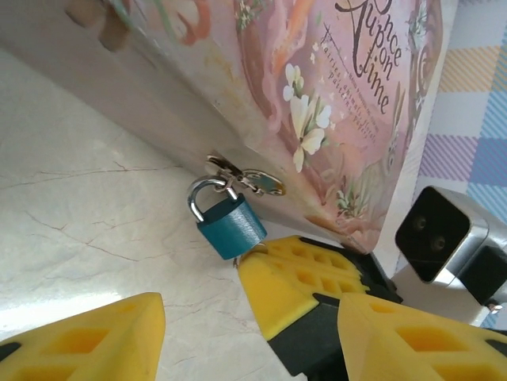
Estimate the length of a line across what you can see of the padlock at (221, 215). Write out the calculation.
Real size ≈ 2.4 cm
Opposite edges: (199, 229), (245, 200)
Size in the image = √((245 − 199)² + (229 − 200)²) = 54 px
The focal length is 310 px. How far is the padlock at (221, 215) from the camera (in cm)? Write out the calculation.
Distance from the camera = focal length × real size ÷ size in the image = 310 × 2.4 ÷ 54 = 13.8 cm
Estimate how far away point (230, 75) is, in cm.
8.3
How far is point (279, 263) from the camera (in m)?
0.153
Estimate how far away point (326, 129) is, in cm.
12.7
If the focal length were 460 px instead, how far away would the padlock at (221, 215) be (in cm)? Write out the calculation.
Distance from the camera = focal length × real size ÷ size in the image = 460 × 2.4 ÷ 54 = 20.4 cm
